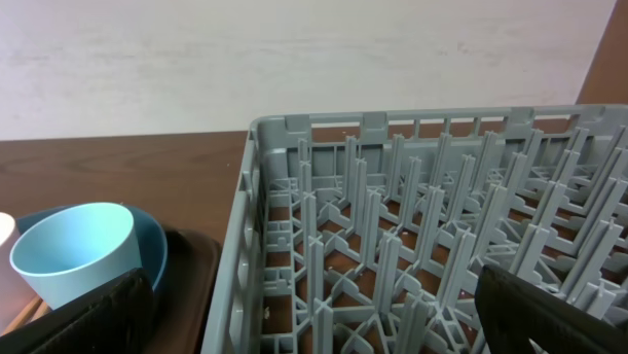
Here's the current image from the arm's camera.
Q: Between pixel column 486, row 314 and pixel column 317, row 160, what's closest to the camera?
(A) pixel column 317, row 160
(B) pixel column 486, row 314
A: B
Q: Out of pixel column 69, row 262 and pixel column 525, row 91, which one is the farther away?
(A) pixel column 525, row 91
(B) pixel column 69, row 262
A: A
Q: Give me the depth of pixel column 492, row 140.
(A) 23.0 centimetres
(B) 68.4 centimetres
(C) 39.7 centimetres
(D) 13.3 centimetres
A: C
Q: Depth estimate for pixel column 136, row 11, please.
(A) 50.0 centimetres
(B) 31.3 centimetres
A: A
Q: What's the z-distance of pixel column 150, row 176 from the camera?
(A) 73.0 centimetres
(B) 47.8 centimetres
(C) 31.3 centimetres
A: B
